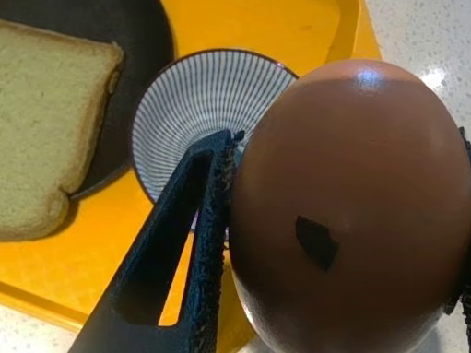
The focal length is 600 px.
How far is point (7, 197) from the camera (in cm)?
33.5
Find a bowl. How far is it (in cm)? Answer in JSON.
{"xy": [195, 102], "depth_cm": 37.5}
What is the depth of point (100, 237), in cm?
37.1
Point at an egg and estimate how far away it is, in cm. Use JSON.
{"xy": [352, 212], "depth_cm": 9.0}
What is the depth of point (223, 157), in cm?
10.8
